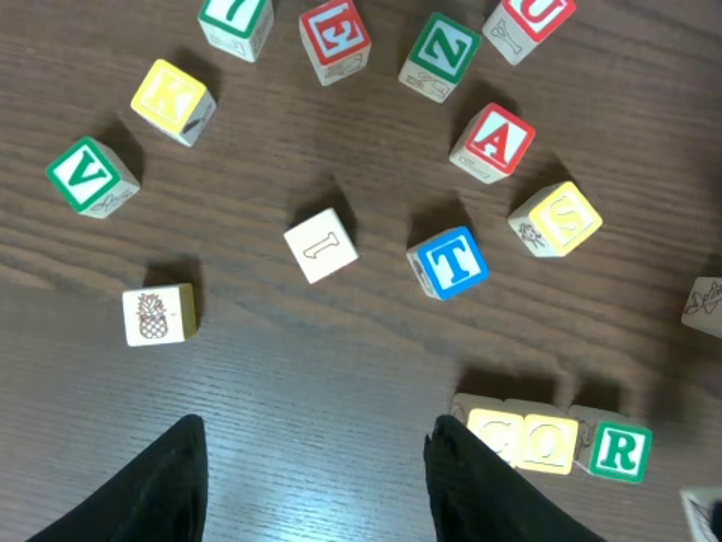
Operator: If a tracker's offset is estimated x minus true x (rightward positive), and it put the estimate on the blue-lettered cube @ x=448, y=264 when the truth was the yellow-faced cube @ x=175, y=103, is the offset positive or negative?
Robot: positive
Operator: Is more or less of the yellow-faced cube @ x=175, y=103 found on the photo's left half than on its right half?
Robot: more
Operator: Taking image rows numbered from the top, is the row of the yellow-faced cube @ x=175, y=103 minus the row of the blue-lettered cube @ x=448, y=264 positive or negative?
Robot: negative
